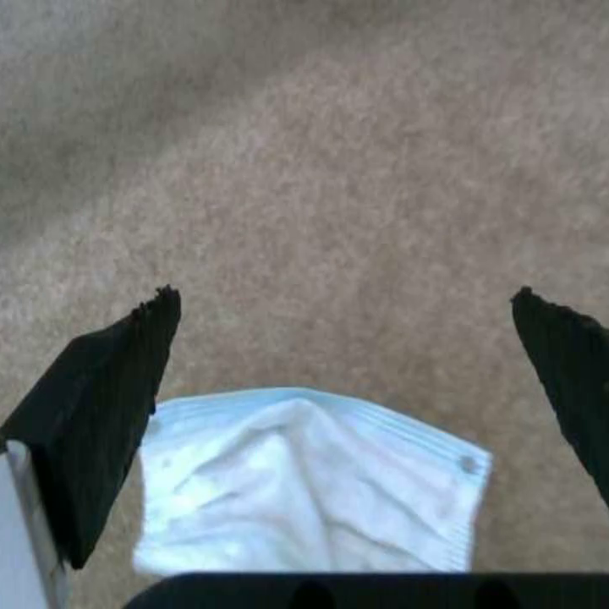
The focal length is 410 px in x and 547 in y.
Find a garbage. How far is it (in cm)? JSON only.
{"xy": [309, 483], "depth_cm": 18.9}
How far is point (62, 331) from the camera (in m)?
0.25
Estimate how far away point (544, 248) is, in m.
0.25
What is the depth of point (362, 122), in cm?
30.5
